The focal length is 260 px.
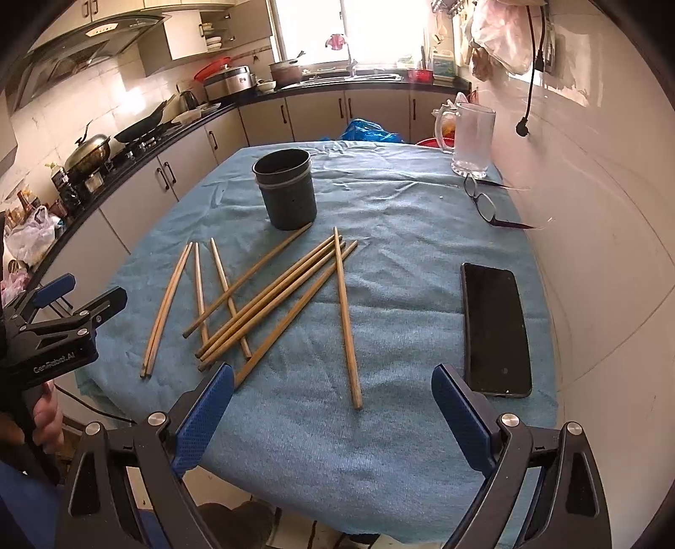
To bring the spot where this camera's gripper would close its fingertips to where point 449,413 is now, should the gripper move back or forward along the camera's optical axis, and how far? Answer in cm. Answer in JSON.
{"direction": "back", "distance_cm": 3.8}

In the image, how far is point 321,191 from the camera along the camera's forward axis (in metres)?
0.44

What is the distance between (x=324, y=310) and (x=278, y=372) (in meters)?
0.08

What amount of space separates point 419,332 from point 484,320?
0.245 ft

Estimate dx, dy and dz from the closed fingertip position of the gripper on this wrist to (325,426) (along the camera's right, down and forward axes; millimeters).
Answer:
(-8, 81, 75)

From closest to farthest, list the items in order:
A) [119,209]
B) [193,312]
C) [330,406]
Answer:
[330,406] → [193,312] → [119,209]

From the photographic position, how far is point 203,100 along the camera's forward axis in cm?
139.8

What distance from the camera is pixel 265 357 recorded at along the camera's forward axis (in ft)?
0.83

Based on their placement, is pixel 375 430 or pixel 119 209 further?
pixel 119 209

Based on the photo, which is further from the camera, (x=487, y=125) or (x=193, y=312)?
(x=487, y=125)

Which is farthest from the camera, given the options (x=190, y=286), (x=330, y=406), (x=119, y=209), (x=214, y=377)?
(x=119, y=209)

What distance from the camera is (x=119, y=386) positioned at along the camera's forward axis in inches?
9.12

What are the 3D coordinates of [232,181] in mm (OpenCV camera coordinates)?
(-229, -250, 520)

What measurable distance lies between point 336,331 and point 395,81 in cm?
147.5

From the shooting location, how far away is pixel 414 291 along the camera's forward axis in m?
0.28

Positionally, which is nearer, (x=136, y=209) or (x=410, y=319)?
(x=410, y=319)

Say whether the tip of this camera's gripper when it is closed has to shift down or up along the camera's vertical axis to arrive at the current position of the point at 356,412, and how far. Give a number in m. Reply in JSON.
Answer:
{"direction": "down", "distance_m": 0.069}

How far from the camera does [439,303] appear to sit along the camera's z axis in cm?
27.0

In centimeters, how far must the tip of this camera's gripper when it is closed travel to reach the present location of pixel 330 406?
10.9

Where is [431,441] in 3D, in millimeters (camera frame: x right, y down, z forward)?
(84, 128, 183)

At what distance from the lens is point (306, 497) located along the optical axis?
6.36 inches

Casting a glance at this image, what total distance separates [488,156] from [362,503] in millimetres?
578

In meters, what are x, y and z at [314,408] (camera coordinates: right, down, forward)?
(-0.017, 0.104, 0.216)

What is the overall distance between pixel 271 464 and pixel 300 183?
0.32 meters

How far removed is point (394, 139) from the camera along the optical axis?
726 millimetres

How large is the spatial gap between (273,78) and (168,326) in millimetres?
1959

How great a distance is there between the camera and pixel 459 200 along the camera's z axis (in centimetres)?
38.7
